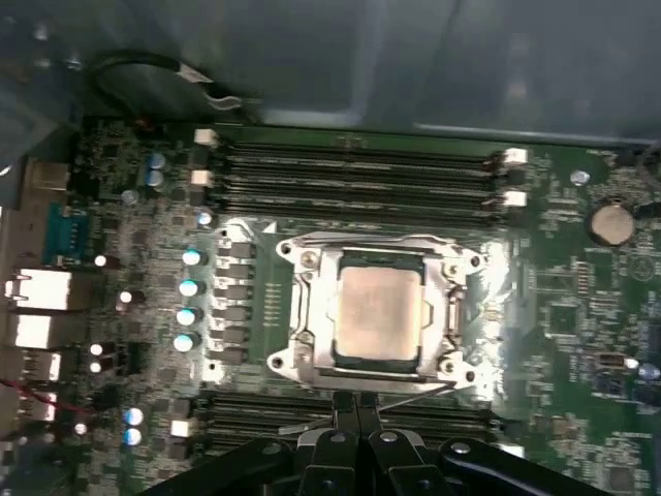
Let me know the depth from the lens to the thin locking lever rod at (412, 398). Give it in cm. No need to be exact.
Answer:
about 20 cm
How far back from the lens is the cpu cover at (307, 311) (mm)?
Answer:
about 198 mm
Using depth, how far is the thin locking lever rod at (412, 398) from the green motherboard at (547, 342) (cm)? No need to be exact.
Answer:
about 7 cm
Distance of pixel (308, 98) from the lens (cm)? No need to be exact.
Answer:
about 19 cm
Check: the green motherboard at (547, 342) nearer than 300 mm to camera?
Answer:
yes
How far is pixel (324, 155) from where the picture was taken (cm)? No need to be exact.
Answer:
about 21 cm
